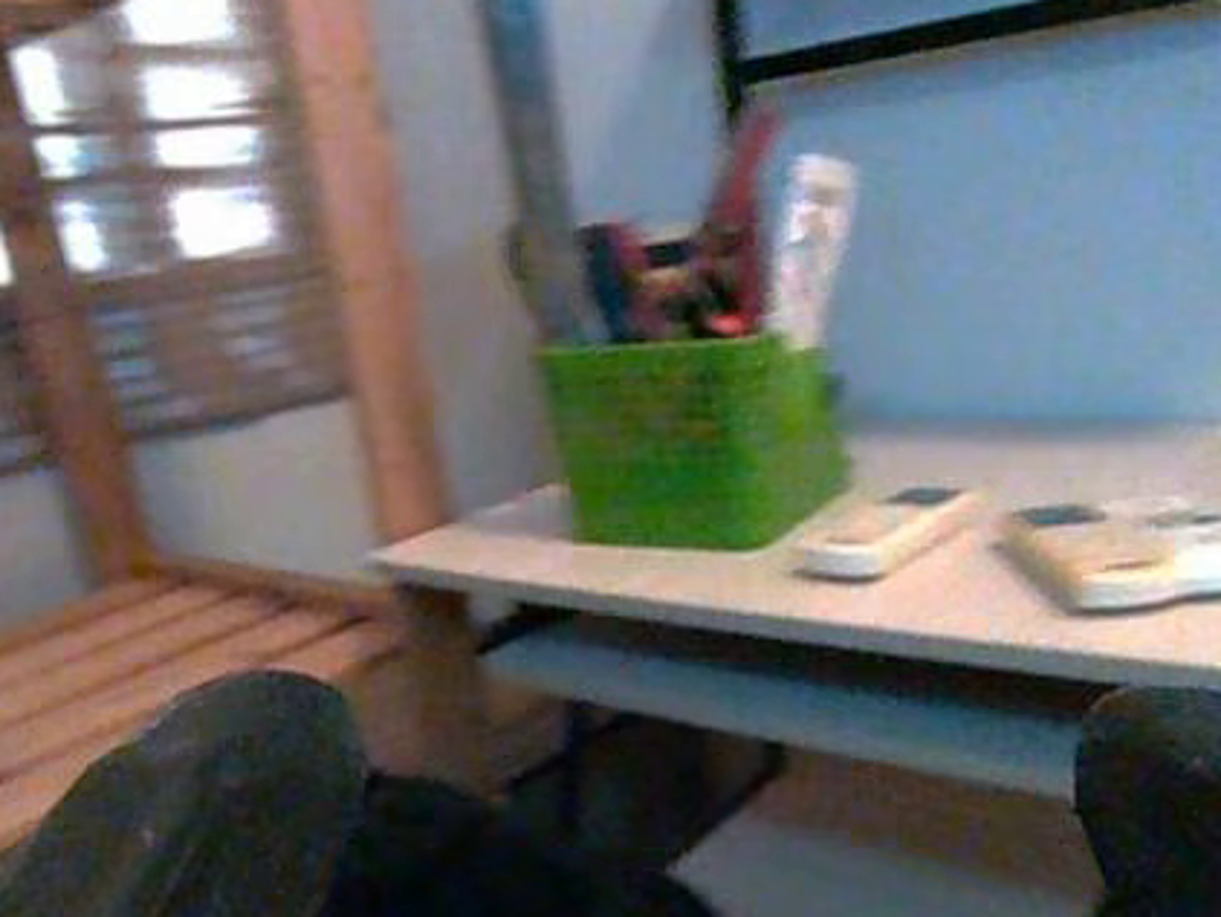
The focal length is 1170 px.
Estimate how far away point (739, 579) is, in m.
0.616
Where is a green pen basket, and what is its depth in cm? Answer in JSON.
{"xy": [698, 444], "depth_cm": 65.3}
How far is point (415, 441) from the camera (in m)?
0.770
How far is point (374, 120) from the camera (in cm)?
71.3
